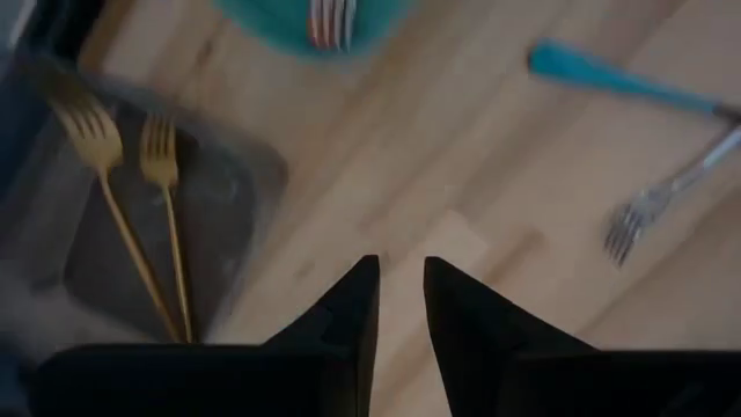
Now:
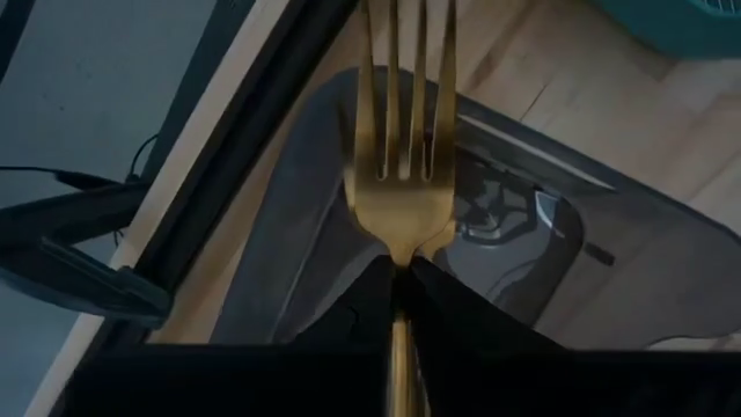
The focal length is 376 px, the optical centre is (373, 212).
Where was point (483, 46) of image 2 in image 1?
[198, 38]
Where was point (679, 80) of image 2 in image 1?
[333, 70]
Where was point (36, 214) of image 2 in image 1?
out of view
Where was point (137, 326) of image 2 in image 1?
out of view
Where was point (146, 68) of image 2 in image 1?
hidden
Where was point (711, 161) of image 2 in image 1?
[361, 129]
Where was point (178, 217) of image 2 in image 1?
out of view
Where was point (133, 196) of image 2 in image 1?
out of view
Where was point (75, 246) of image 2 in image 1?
out of view
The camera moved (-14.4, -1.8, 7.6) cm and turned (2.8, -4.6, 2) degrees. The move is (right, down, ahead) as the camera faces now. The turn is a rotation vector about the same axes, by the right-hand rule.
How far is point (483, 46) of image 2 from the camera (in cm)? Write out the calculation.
Match in image 1: (198, 38)
Lens distortion: small
With the camera's turn undone = (198, 38) rotated by (-2.8, 4.6, -2) degrees = (231, 70)
Disparity in x = 231 - 483 = -252 px
Pixels from centre = 231 - 373 = -142 px
Depth = (focal length · move right - pixels from centre · move ahead) / disparity = (376 · (-14.4) - (-142) · 7.6) / (-252) = (-5414.4 - (-1079.2)) / (-252) = -4335.2 / (-252) = 17.2 cm
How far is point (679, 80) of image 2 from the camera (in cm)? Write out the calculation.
Match in image 1: (333, 70)
Lens distortion: small
With the camera's turn undone = (333, 70) rotated by (-2.8, 4.6, -2) degrees = (359, 92)
Disparity in x = 359 - 679 = -320 px
Pixels from centre = 359 - 373 = -14 px
Depth = (focal length · move right - pixels from centre · move ahead) / disparity = (376 · (-14.4) - (-14) · 7.6) / (-320) = (-5414.4 - (-106.4)) / (-320) = -5308 / (-320) = 16.6 cm
